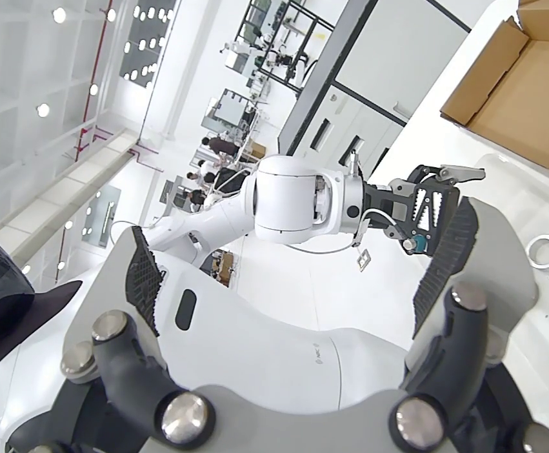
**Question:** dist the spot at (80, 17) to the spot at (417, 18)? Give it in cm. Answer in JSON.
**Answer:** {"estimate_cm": 526.8}

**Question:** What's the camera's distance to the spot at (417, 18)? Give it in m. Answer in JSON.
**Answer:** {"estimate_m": 0.900}

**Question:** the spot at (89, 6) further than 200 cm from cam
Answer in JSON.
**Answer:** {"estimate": true}

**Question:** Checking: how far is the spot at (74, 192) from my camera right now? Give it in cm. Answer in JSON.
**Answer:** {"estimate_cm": 533.8}

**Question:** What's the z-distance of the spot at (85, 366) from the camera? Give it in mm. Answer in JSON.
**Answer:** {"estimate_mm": 81}

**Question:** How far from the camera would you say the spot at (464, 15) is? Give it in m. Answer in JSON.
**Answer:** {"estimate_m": 1.947}

